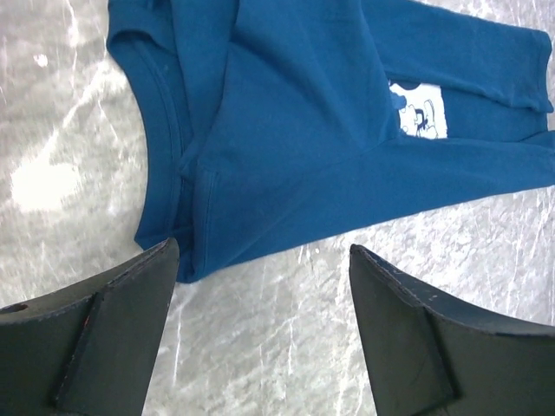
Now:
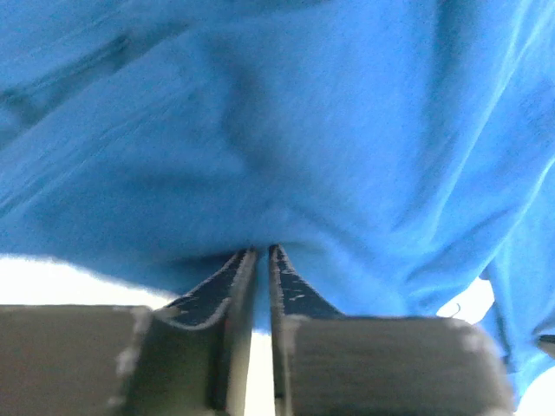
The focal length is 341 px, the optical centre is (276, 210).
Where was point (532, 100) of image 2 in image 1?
out of view
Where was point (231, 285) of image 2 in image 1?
on the gripper
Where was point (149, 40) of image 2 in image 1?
out of view
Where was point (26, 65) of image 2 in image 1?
out of view
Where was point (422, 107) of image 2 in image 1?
out of view
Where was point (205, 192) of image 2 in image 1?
out of view
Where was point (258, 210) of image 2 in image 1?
out of view
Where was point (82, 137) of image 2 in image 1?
out of view
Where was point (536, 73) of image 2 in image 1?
out of view
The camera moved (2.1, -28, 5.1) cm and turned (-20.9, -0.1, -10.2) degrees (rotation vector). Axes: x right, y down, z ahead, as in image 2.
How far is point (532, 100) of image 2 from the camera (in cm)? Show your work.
Same point in image 1: out of view, so can't triangulate
Depth by eye ≈ 17.1 cm
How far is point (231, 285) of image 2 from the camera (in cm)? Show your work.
Same point in image 1: it moves with the camera, so can't triangulate
Depth by eye ≈ 9.5 cm
